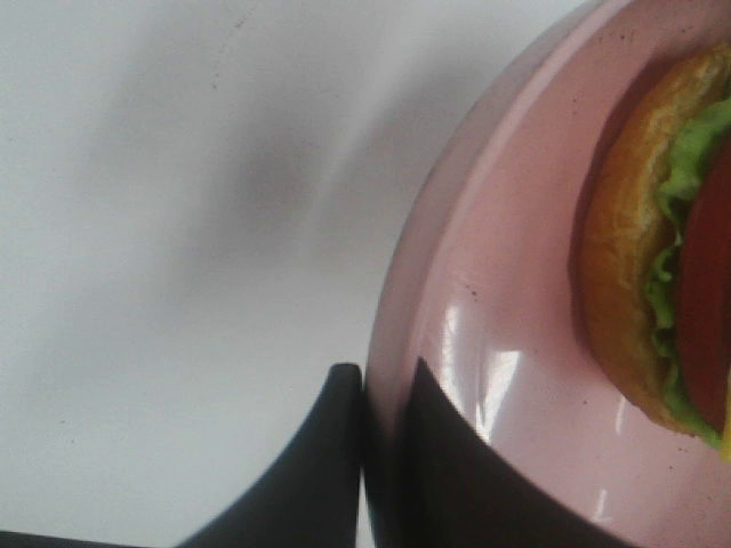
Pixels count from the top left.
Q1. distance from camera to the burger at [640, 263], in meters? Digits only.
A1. 0.129

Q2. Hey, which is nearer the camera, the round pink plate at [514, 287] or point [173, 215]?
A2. round pink plate at [514, 287]

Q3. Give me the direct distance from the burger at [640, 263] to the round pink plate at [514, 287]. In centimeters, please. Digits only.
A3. 2.8

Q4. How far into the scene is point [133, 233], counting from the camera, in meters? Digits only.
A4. 0.192

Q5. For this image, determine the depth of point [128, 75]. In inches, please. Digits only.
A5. 7.2

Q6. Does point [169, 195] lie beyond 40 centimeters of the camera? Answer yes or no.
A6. no

